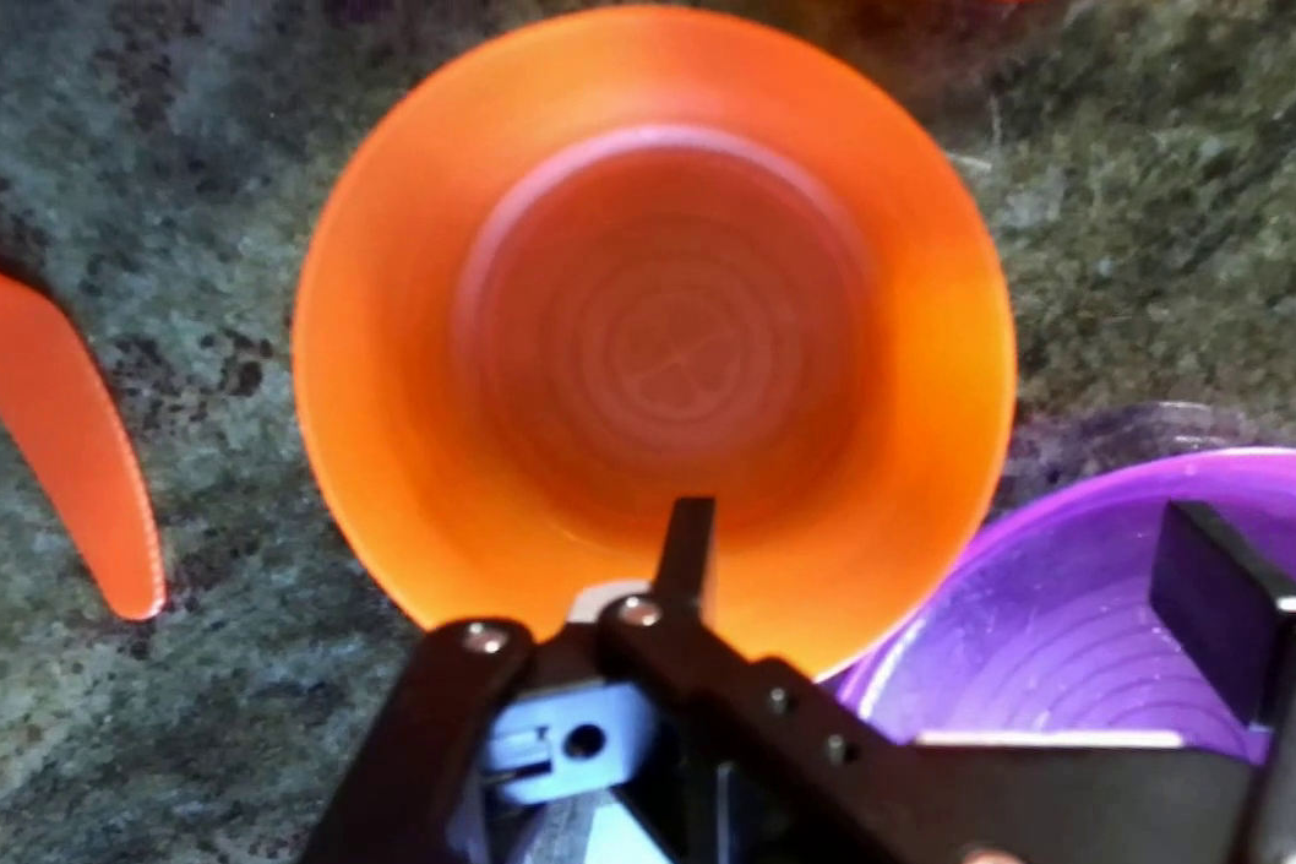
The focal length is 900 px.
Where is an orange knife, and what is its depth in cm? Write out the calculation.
Location: (38, 378)
Edge pixels: (27, 462), (114, 409)
Apparent size = √((114 − 27)² + (462 − 409)²) = 102 px
True size ≈ 2.2 cm
Distance = focal length × true size ÷ apparent size = 900 × 2.2 ÷ 102 = 19.4 cm
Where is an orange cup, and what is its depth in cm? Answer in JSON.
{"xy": [653, 302], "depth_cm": 19.1}
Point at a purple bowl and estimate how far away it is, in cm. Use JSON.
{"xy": [1034, 629], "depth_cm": 21.6}
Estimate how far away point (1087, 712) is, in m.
0.22
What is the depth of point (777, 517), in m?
0.20
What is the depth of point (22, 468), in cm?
19.6
